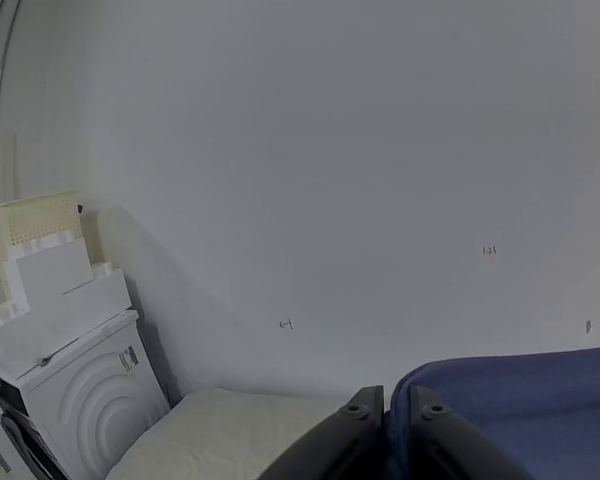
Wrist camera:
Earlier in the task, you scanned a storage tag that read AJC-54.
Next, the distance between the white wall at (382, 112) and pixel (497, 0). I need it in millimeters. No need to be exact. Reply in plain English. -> Around 490mm, point to point.
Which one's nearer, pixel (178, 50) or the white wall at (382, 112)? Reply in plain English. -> Should be the white wall at (382, 112).
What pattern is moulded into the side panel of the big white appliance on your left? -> Concentric curved ridges
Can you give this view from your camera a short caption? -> Gripper holding cloth near a plain wall
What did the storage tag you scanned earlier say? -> AJC-54
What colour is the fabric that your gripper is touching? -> Dark blue
